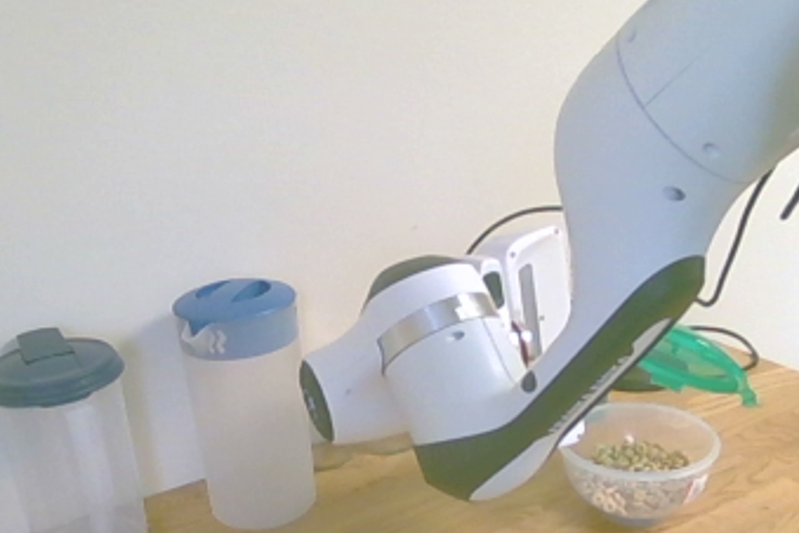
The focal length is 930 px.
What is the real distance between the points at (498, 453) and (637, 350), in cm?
11.8
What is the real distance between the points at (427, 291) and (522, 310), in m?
0.178
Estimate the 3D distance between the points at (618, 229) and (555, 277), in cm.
31.5
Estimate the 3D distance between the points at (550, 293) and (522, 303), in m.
0.030
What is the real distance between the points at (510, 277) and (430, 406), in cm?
19.2
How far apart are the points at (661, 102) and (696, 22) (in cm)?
3.9
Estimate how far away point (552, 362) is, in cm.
57.1
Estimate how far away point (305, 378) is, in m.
0.730
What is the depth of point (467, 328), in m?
0.648
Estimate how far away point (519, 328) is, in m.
0.810
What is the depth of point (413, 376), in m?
0.652
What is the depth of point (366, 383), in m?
0.694
